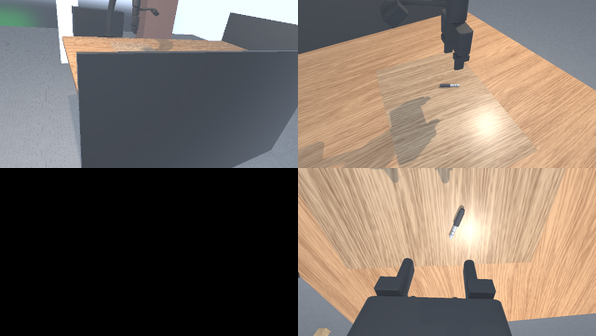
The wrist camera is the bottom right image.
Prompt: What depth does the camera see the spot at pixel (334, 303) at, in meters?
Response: 0.429m

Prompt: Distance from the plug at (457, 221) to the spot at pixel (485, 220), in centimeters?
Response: 5.4cm

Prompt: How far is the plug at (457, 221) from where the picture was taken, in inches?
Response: 10.2in

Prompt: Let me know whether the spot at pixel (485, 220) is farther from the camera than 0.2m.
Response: yes

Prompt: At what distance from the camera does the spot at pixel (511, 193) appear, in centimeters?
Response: 24.1cm

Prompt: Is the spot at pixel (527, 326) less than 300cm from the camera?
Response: yes

